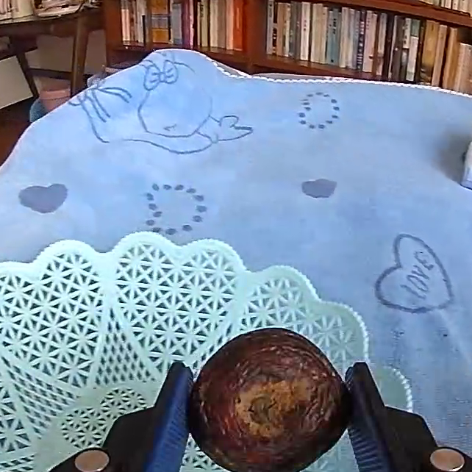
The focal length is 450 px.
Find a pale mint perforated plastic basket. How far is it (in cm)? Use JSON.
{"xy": [36, 340], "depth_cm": 20.9}
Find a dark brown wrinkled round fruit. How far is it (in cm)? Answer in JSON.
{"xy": [271, 403], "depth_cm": 10.6}
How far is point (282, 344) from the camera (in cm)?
11.6
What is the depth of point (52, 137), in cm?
33.7
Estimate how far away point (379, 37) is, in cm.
128.0
